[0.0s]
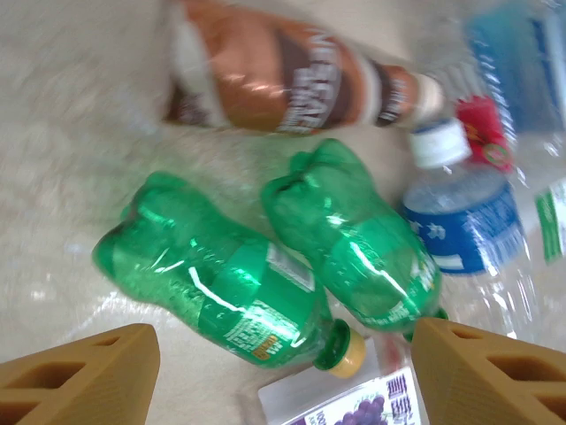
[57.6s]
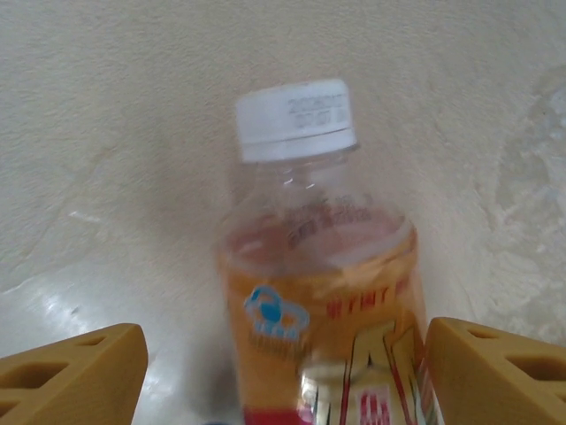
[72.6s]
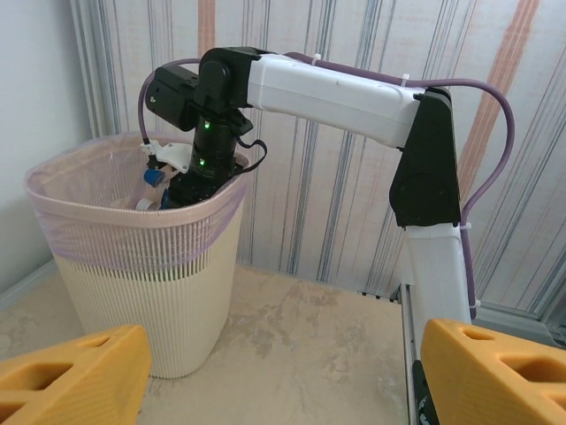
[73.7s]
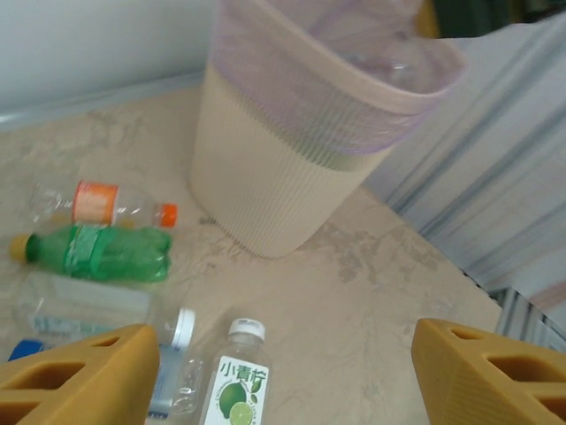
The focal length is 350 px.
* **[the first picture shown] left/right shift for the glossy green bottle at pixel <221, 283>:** Left 0.028 m.
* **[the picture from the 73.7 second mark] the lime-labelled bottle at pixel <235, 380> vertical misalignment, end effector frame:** Down 0.229 m.
